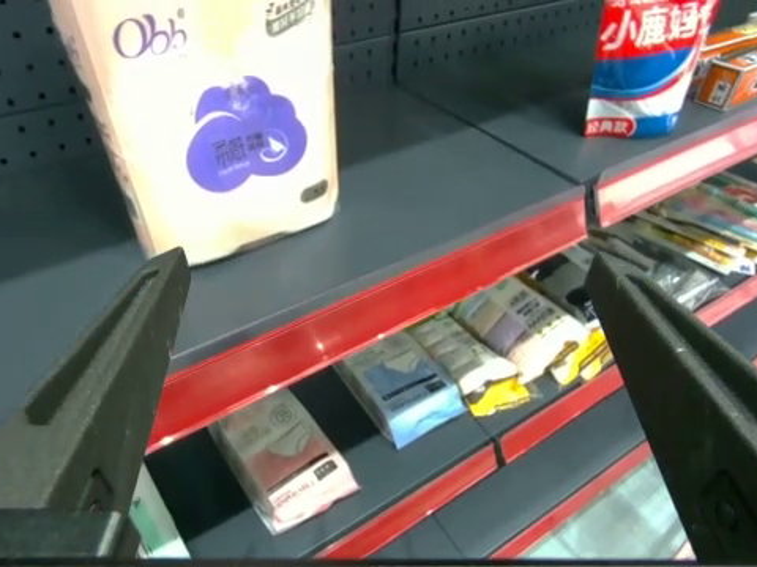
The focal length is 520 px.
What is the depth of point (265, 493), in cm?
65.1
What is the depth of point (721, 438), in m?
0.081
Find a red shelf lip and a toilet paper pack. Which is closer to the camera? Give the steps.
Red shelf lip: at (648, 183), depth ≈ 49.2 cm
Toilet paper pack: at (204, 71), depth ≈ 30.9 cm
Comparison: 30.9 < 49.2
Closer to the camera: toilet paper pack
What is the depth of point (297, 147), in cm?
36.5
